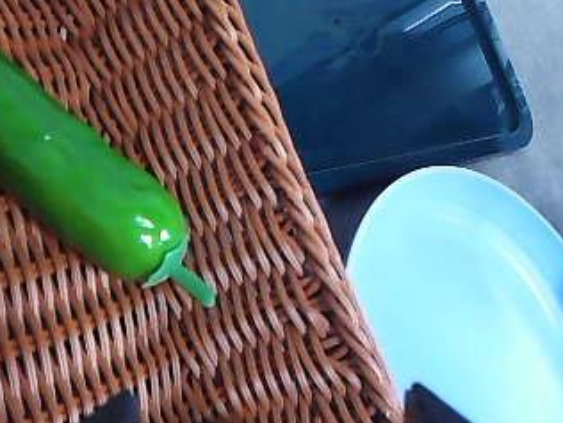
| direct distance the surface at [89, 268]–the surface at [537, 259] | 10.5 inches |
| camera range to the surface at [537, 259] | 17.4 inches |
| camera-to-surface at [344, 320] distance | 10.3 inches |
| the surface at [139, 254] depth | 9.8 inches |
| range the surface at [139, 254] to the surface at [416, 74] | 9.7 inches |
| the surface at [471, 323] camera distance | 15.8 inches |
